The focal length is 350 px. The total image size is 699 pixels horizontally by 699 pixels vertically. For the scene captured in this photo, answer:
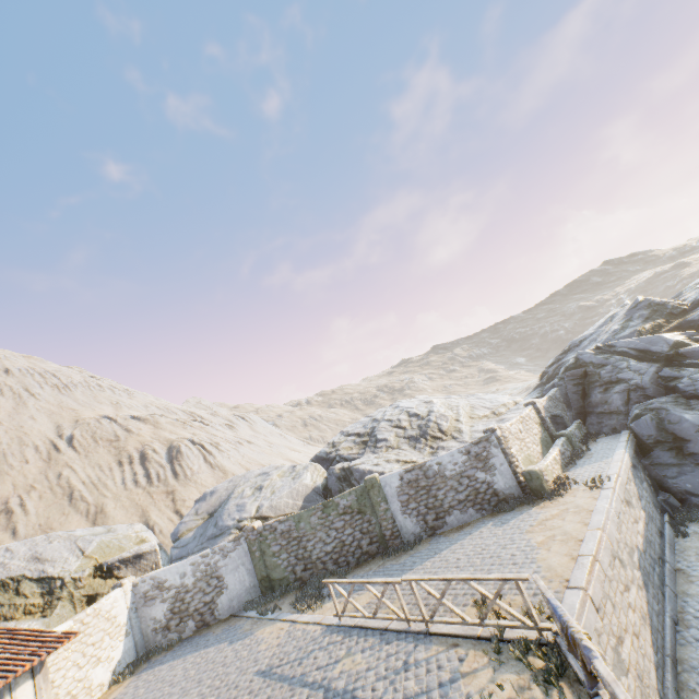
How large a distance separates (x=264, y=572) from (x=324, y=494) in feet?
16.4

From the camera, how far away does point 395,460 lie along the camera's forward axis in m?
19.7

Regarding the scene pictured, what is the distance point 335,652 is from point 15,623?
1345 cm

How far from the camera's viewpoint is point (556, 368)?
30.3 metres

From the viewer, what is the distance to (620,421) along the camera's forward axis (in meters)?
18.5

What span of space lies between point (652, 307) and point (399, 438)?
20.5 m

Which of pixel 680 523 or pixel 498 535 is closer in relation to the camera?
pixel 498 535

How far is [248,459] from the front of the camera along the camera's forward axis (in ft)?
163

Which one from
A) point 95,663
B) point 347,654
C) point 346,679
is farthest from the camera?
point 95,663

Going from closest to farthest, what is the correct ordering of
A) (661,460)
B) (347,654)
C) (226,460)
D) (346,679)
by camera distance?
(346,679) < (347,654) < (661,460) < (226,460)

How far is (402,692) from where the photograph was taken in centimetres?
713

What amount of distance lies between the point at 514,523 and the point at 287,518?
9.80 meters

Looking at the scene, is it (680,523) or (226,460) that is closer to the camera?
(680,523)

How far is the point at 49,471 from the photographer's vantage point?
40.8 meters

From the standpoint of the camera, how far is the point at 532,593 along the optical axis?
8.54 metres

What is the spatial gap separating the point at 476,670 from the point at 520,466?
9.74 m

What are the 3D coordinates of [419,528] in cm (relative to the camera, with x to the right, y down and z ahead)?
(309, 784, 1534)

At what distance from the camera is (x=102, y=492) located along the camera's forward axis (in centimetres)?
3803

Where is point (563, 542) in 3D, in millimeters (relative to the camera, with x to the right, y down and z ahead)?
(6286, 5675, 10289)

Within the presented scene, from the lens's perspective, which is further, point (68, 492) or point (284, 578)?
point (68, 492)

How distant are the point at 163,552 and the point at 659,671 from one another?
2459 cm

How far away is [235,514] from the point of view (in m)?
19.0

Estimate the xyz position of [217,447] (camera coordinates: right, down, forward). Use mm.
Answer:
(-18699, 13888, 49656)
